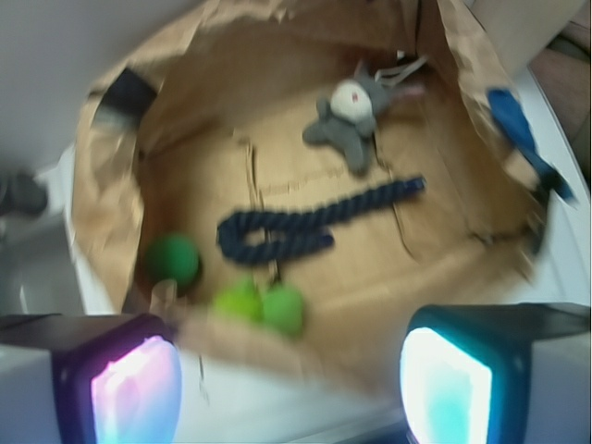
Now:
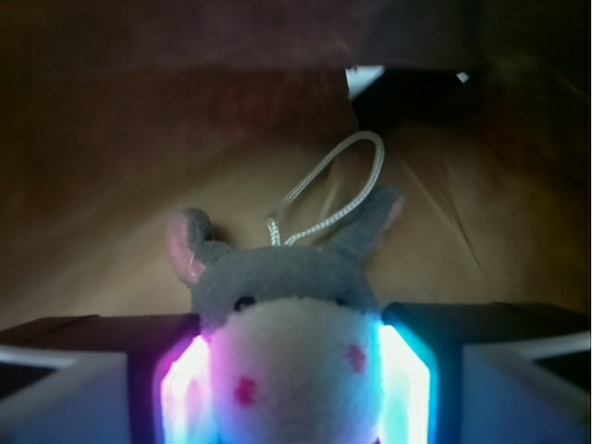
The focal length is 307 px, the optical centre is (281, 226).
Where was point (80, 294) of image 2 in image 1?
[281, 111]
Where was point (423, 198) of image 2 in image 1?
[416, 103]
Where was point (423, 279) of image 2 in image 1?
[406, 132]
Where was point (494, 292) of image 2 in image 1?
[435, 145]
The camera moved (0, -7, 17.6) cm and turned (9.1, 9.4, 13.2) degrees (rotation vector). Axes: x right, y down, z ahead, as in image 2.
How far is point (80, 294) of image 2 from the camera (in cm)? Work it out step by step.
Match in image 1: (281, 111)
Lens distortion: too large to triangulate
Depth by eye ≈ 9.0 cm
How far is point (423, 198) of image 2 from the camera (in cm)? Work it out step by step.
Match in image 1: (416, 103)
Lens distortion: small
Corrected for the turn = (416, 103) rotated by (-9.1, -9.4, -13.2) degrees = (332, 142)
Disparity in x = 332 - 423 = -91 px
Pixels from centre = 332 - 281 = 51 px
Depth = (focal length × move right - pixels from centre × move ahead) / disparity = (307 × 0 - 51 × 17.6) / (-91) = (0 - 897.6) / (-91) = -897.6 / (-91) = 9.9 cm
